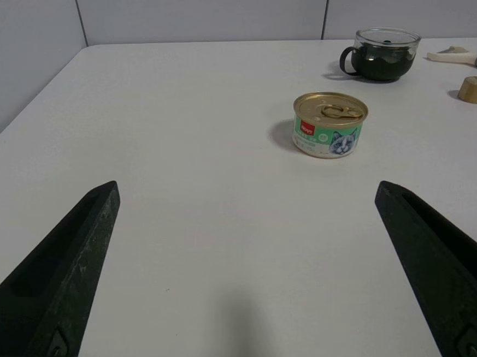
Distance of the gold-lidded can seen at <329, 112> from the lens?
32.4cm.
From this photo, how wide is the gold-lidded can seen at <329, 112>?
5.9cm.
